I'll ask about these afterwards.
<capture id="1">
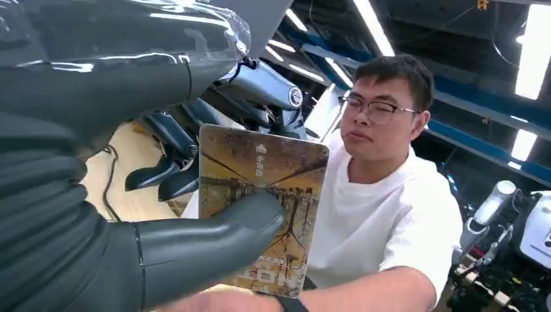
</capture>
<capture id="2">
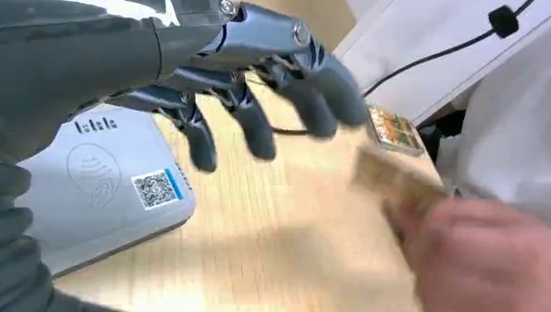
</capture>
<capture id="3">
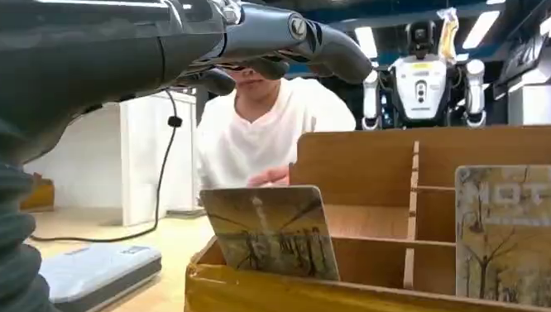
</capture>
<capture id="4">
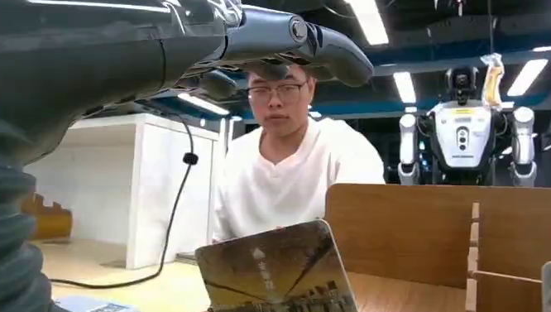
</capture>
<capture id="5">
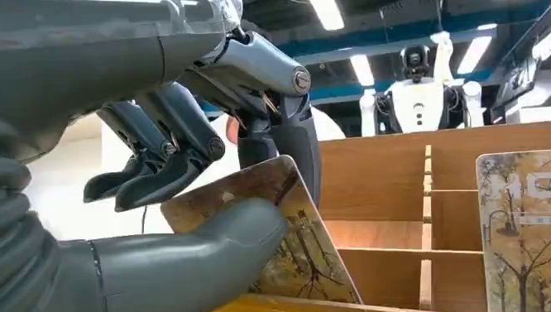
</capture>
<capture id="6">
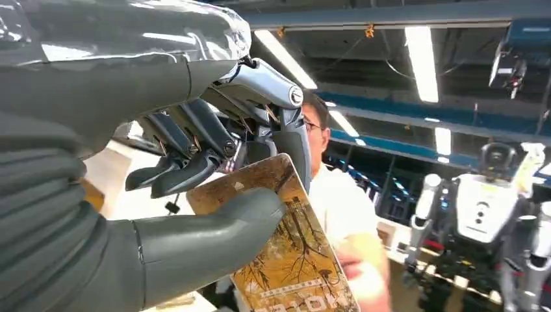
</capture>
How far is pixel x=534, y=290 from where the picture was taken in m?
1.368 m

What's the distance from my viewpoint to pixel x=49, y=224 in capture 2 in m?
0.174 m

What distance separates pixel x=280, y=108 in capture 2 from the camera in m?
0.362 m

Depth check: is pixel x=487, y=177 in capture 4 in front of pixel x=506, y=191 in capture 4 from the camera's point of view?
nope

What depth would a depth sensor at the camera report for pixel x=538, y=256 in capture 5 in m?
0.119 m

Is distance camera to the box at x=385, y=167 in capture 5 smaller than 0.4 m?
yep

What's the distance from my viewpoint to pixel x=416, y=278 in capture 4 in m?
0.226 m

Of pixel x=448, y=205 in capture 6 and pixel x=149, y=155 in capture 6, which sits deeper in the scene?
pixel x=448, y=205 in capture 6

